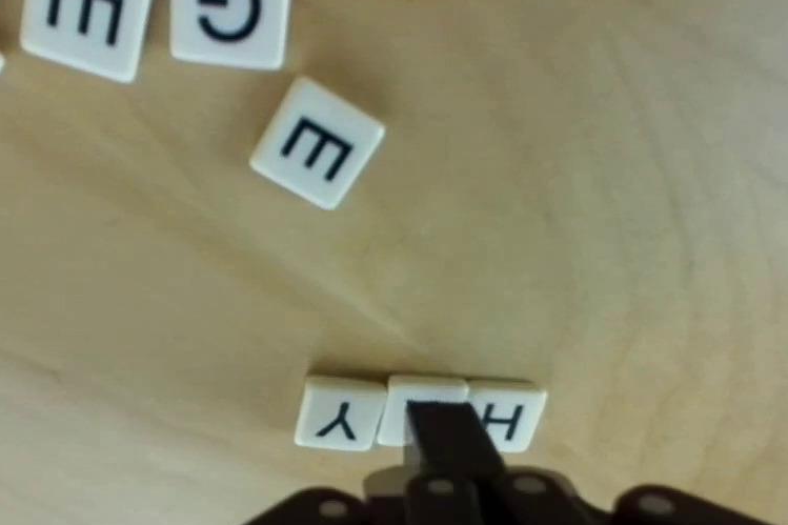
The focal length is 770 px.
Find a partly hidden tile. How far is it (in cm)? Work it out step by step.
Pixel: (229, 7)
Opposite edges: (170, 22), (287, 22)
Span in the image = 287 - 170 = 117 px
True span ≈ 1.9 cm
Distance = focal length * true span / span in the image = 770 * 1.9 / 117 = 12.5 cm
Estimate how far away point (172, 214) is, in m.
0.150
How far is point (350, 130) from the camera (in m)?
0.139
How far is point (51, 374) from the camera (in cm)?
17.1
